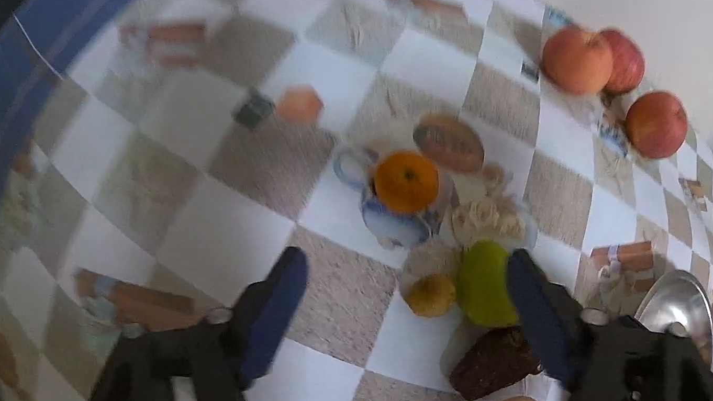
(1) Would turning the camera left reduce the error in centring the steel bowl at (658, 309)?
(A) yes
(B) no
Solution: B
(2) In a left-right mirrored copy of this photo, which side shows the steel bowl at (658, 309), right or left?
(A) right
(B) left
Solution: B
